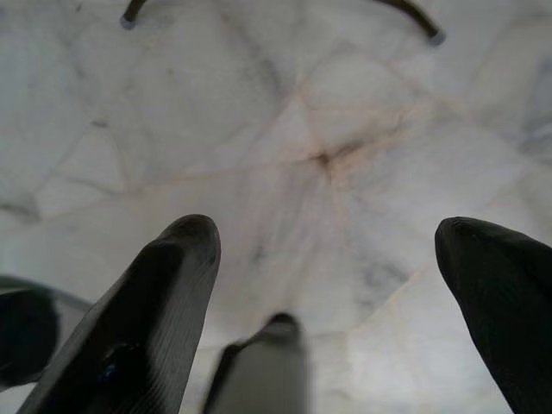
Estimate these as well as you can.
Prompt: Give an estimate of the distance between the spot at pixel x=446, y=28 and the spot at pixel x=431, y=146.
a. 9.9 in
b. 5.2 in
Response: a.

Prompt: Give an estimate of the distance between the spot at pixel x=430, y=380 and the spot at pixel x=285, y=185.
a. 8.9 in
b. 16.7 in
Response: b.

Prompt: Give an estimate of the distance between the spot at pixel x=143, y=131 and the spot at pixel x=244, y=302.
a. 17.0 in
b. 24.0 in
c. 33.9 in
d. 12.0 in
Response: a.

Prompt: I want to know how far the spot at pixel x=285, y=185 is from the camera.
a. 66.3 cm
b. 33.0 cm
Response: a.

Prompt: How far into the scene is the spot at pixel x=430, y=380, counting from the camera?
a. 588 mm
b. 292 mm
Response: a.

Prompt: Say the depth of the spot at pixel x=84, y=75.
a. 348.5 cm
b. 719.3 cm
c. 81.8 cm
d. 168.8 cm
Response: c.

